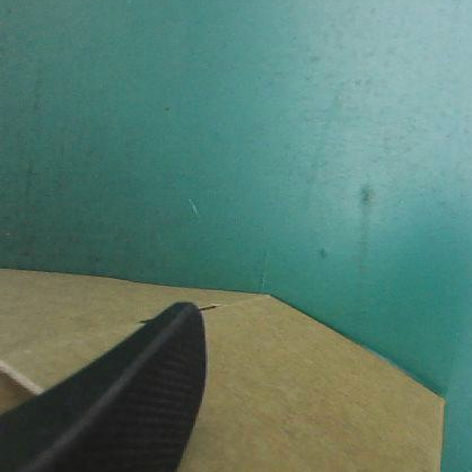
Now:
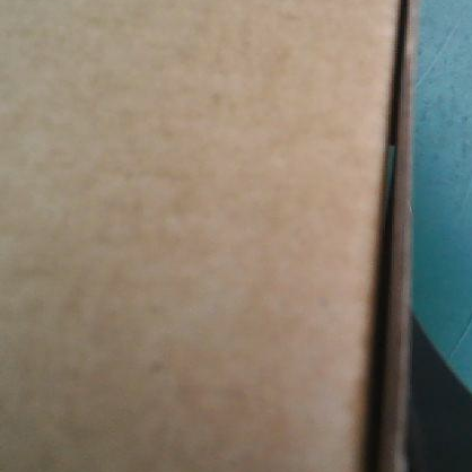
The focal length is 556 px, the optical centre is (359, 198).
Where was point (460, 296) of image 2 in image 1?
[249, 268]
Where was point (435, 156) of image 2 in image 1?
[202, 167]
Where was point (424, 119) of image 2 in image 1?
[186, 141]
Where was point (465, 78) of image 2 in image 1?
[208, 103]
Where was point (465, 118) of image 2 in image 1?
[216, 132]
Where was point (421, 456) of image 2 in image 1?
on the gripper
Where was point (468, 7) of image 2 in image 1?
[195, 49]
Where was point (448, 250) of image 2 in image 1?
[231, 236]
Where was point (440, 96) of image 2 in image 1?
[194, 121]
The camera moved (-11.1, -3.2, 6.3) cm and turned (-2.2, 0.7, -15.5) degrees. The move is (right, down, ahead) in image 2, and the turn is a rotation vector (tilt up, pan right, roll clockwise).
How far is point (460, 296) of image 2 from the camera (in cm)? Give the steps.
Same point in image 1: (249, 268)
Lens distortion: small
Corrected for the turn = (249, 268) rotated by (2.2, -0.7, 15.5) degrees = (230, 214)
Shift in x = 230 - 460 = -230 px
Pixels from centre = 230 - 359 = -129 px
Depth = (focal length × move right - pixels from centre × move ahead) / shift = (556 × (-11.1) - (-129) × 6.3) / (-230) = (-6171.6 - (-812.7)) / (-230) = -5358.9 / (-230) = 23.3 cm
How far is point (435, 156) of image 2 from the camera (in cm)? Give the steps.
Same point in image 1: (202, 167)
Lens distortion: small
Corrected for the turn = (202, 167) rotated by (2.2, -0.7, 15.5) degrees = (211, 104)
Shift in x = 211 - 435 = -224 px
Pixels from centre = 211 - 359 = -148 px
Depth = (focal length × move right - pixels from centre × move ahead) / shift = (556 × (-11.1) - (-148) × 6.3) / (-224) = (-6171.6 - (-932.4)) / (-224) = -5239.2 / (-224) = 23.4 cm
